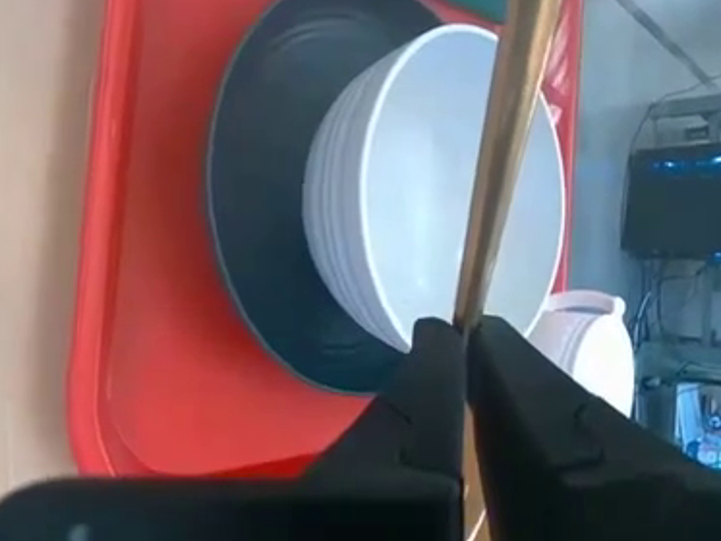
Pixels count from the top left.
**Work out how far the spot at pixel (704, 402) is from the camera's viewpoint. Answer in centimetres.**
320.2

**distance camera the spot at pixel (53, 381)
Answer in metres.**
0.228

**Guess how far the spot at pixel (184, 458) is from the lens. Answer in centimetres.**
26.4

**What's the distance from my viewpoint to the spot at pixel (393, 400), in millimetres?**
75

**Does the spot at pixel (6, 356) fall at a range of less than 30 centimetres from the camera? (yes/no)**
yes

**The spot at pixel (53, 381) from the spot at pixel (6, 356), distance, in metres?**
0.019

